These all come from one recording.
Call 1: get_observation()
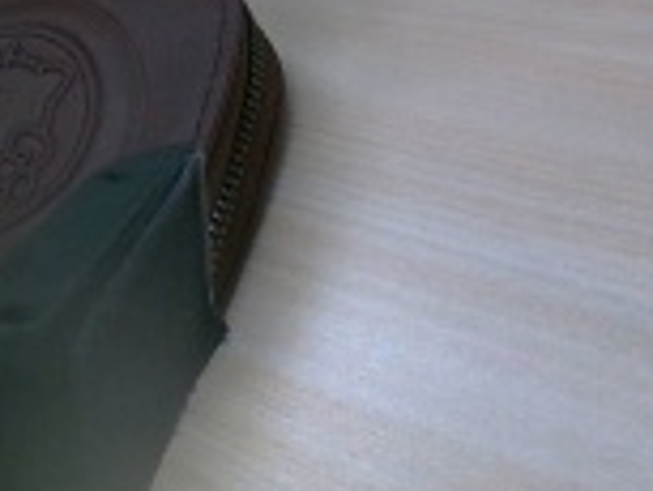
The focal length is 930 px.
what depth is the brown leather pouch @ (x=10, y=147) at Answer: approximately 18.0 cm
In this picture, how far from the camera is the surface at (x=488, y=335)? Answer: approximately 16.2 cm
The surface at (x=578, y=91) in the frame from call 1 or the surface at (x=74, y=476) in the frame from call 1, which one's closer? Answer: the surface at (x=74, y=476) in the frame from call 1
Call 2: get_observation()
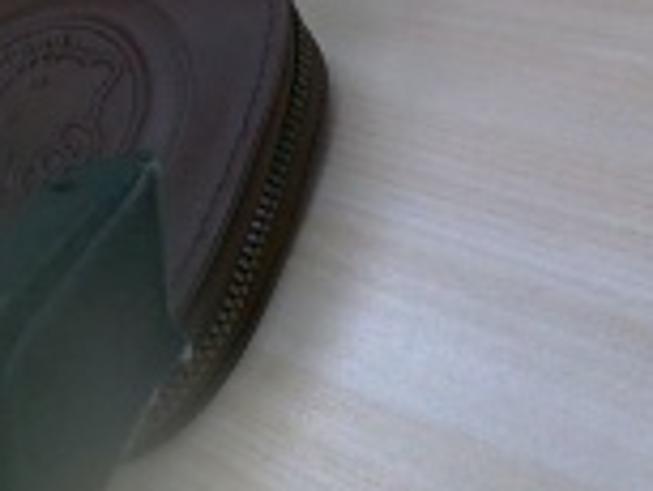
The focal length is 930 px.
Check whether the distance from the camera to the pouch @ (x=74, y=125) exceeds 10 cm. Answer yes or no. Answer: yes
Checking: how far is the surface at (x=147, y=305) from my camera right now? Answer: approximately 9.7 cm
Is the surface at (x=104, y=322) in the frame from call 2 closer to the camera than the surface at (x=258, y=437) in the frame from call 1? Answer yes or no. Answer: yes
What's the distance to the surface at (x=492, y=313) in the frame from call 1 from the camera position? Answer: approximately 16.3 cm
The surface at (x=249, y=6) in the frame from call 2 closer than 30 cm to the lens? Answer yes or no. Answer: yes
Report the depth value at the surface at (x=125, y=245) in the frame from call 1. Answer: approximately 8.1 cm
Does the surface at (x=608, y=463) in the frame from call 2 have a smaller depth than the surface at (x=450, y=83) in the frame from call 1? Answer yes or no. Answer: yes
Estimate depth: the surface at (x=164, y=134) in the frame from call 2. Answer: approximately 17.2 cm
